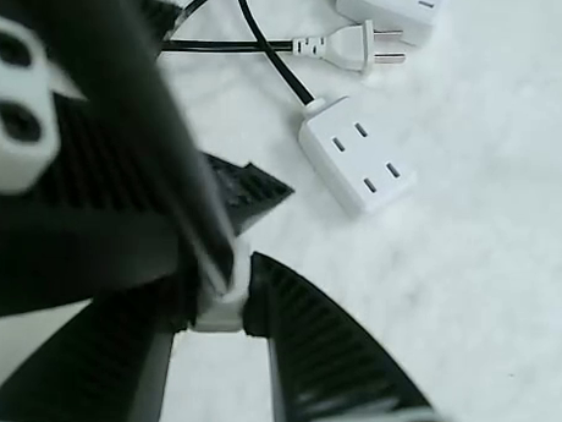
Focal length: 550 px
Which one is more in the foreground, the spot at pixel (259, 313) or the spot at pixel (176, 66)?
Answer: spot at pixel (259, 313)
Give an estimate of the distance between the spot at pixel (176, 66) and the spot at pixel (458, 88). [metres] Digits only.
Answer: 0.137
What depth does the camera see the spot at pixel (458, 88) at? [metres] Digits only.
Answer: 0.270
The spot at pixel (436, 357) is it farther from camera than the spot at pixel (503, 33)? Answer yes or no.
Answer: No
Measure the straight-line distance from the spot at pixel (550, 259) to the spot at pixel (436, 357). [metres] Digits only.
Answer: 0.064
